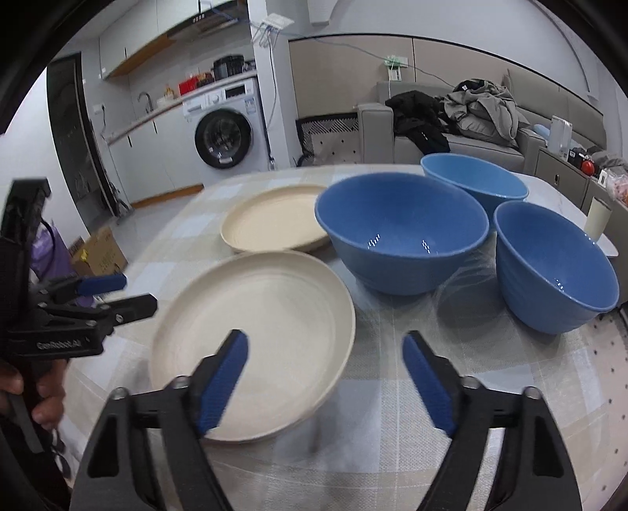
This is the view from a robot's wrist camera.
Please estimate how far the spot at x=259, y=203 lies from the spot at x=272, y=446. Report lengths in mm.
410
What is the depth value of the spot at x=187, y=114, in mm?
1423
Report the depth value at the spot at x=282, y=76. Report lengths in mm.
1415
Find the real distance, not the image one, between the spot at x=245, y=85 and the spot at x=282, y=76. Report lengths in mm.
316
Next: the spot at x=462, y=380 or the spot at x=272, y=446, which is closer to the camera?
spot at x=462, y=380
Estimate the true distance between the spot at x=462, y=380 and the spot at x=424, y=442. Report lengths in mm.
128
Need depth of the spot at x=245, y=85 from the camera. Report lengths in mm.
1312
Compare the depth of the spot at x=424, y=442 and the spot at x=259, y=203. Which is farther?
spot at x=259, y=203
